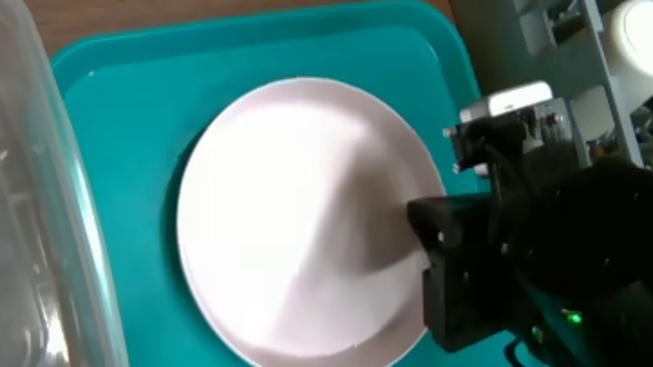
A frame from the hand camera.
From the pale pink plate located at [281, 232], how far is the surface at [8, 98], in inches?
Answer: 6.5 inches
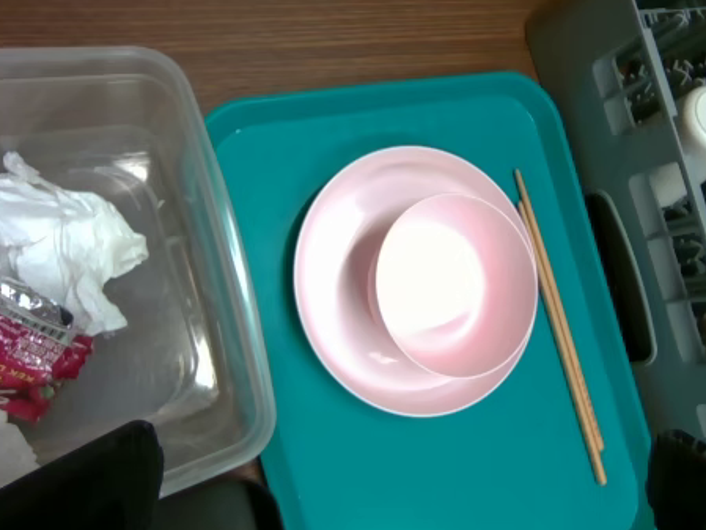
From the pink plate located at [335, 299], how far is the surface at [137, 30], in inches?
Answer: 8.3 inches
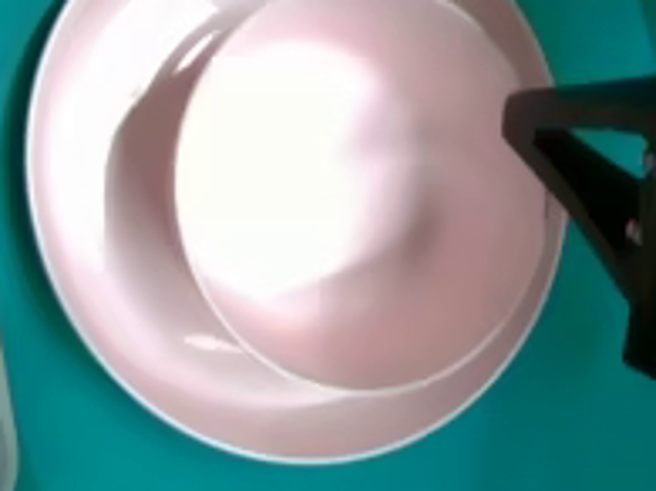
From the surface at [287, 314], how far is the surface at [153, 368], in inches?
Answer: 1.9 inches
